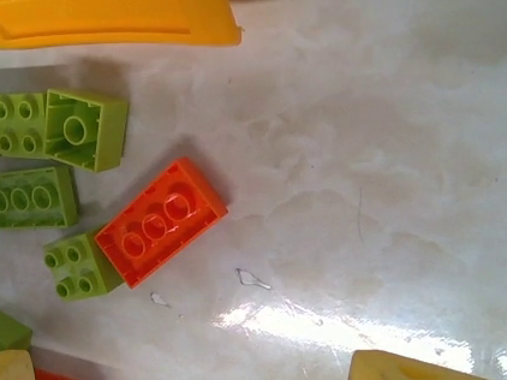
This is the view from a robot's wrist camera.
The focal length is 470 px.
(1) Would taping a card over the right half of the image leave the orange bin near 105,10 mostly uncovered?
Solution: yes
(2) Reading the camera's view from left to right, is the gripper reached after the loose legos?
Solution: yes
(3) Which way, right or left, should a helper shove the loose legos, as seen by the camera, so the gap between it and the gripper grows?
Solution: left
